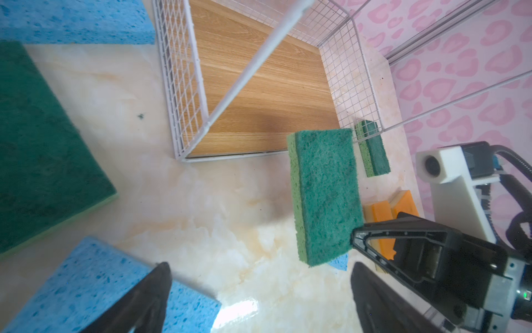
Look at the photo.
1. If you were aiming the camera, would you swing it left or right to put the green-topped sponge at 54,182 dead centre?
Left
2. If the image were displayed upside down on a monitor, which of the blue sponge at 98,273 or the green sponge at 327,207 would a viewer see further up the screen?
The blue sponge
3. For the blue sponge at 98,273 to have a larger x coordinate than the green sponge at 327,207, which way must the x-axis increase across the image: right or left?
Left
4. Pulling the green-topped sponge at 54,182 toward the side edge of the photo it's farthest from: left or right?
Right
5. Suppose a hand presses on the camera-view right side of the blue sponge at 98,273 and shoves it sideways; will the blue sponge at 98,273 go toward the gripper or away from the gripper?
Away from the gripper
